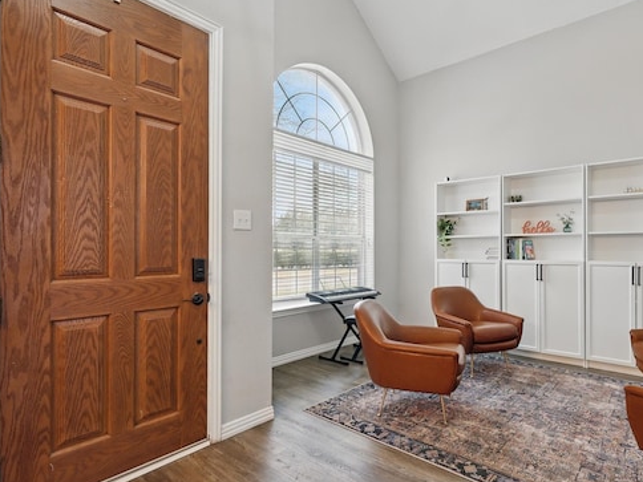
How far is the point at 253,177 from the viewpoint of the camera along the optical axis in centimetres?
265

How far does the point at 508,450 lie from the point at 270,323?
1.75m

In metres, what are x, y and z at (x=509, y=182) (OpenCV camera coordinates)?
(2.34, -0.72, 4.49)

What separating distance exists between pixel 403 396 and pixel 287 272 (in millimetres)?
1904

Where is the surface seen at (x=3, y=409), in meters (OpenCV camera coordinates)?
(-1.34, 0.72, 1.70)

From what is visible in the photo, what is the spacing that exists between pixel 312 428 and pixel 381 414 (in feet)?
1.71

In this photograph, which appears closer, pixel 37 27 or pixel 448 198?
pixel 37 27

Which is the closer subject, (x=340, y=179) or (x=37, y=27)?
(x=37, y=27)

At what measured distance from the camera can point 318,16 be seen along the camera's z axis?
4.48 m

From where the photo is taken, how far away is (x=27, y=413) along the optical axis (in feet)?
5.76

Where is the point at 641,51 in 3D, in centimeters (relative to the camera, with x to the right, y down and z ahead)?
(327, -194, 362)

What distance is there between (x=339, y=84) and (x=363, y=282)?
2655 mm

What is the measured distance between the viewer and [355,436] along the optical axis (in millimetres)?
2433

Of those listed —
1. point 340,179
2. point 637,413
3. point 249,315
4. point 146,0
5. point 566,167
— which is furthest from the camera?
point 340,179

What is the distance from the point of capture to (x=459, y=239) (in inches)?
197

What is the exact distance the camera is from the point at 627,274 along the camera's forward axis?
341cm

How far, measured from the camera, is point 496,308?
4.26 metres

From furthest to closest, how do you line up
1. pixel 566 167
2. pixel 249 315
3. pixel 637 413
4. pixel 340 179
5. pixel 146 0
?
pixel 340 179
pixel 566 167
pixel 249 315
pixel 146 0
pixel 637 413

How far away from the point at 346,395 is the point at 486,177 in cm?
310

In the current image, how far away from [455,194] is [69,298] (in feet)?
14.8

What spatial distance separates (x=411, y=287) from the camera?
17.9ft

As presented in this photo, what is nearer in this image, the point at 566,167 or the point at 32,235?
the point at 32,235

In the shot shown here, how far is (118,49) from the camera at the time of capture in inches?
80.8
